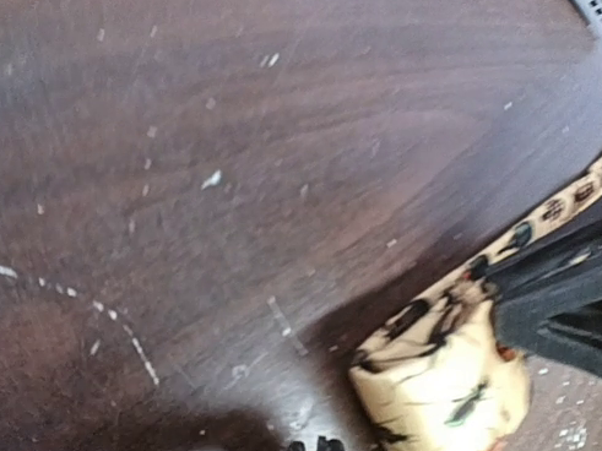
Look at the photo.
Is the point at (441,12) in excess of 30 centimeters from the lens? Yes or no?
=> no
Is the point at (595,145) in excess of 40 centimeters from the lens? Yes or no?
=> no
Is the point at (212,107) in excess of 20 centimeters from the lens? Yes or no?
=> no
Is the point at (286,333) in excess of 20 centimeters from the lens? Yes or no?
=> no
